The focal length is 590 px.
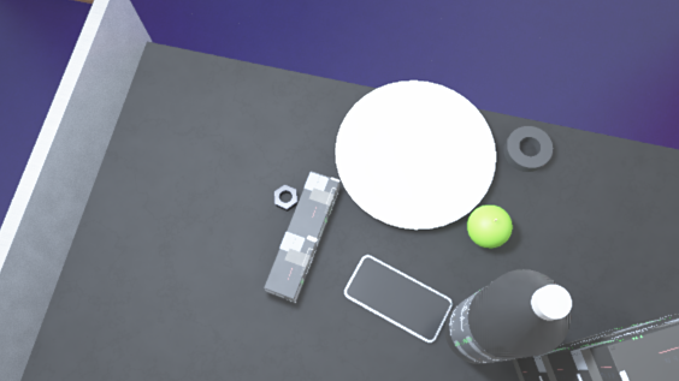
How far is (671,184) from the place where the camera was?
0.89 meters

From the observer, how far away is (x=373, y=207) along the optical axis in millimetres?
861

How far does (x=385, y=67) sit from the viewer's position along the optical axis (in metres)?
1.97

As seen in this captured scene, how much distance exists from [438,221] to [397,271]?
0.304 feet

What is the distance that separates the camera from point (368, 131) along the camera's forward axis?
911 millimetres

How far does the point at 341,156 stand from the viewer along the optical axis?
883mm

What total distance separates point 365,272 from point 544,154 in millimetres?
322

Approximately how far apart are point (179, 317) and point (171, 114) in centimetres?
32.2

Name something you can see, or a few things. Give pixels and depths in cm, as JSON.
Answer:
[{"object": "nut", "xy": [283, 191], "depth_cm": 87.6}, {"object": "box", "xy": [673, 353], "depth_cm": 52.3}, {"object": "plate", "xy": [415, 154], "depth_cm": 90.4}]

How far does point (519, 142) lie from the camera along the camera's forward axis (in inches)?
35.19

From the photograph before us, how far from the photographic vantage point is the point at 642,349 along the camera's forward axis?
0.53 meters

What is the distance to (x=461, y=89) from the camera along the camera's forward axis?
1.94m

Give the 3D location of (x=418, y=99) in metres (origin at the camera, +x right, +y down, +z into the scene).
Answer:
(0.122, -0.142, 0.923)

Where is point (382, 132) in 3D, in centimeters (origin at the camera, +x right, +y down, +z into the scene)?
(6.5, -8.9, 91.5)
